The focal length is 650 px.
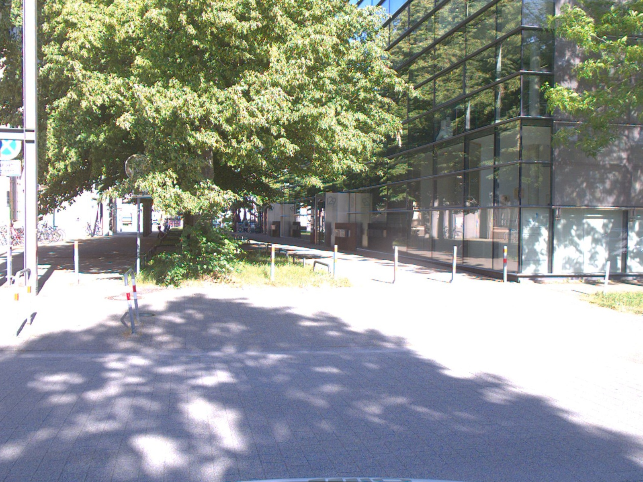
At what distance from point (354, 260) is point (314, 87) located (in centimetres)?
1001

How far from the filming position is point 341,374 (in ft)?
24.2

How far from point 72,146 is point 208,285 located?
14.4 feet

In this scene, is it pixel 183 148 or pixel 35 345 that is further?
pixel 183 148

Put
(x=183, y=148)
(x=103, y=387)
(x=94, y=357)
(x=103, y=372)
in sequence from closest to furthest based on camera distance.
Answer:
(x=103, y=387) < (x=103, y=372) < (x=94, y=357) < (x=183, y=148)

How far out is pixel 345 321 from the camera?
11.0m

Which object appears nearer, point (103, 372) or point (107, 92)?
point (103, 372)

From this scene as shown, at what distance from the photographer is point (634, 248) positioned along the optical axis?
1750 cm

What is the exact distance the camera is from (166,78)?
11.9 meters

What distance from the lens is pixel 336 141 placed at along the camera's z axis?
54.4 feet

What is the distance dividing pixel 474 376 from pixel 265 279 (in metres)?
8.90

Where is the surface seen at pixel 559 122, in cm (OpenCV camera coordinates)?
(609, -289, 1654)

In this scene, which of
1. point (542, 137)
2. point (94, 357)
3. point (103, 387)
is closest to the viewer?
point (103, 387)

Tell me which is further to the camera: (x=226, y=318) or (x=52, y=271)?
(x=52, y=271)

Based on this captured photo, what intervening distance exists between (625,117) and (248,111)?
35.0 feet

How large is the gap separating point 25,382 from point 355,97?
13.4m

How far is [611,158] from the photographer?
16.9m

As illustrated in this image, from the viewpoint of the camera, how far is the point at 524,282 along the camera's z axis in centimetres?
1643

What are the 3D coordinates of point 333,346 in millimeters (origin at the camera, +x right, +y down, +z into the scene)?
(165, 1414, 9103)

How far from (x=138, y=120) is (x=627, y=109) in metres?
10.5

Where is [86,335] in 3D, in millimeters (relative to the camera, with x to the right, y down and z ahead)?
(-3330, 1275, 9224)

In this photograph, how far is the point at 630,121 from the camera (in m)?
16.9

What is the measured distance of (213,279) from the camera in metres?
15.1
